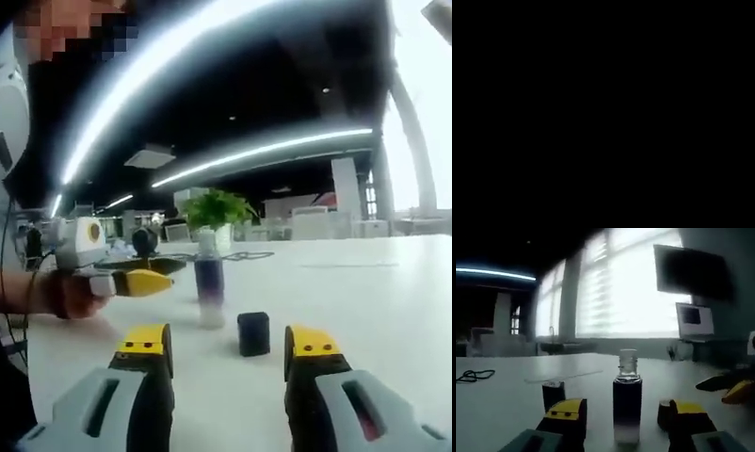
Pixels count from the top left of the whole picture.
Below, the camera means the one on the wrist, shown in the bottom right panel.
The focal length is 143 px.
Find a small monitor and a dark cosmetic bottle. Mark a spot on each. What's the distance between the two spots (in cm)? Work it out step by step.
Small monitor: at (695, 320), depth: about 88.7 cm
Dark cosmetic bottle: at (627, 400), depth: about 13.5 cm
Difference in the image plane: about 54.9 cm
Depth difference = 88.7 - 13.5 = 75.2 cm
Straight-line distance = sqrt(difference in the image plane^2 + depth difference^2) = sqrt(54.9^2 + 75.2^2) = 93.1 cm
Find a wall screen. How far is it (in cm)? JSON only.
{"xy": [691, 271], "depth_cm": 81.3}
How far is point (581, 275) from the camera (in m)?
2.238
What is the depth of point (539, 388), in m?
0.330
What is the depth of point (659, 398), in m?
0.302
